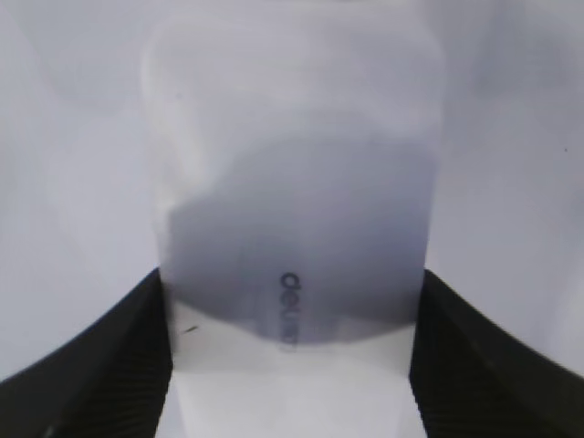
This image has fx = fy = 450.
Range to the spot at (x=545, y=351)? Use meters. about 0.338 meters
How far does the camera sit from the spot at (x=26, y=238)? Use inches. about 10.9 inches
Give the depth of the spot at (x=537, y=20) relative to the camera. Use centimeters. about 31.8 centimeters
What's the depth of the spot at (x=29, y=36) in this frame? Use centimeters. about 27.1 centimeters
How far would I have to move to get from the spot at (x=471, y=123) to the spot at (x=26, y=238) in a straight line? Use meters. about 0.302 meters
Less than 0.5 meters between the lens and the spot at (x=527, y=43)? yep
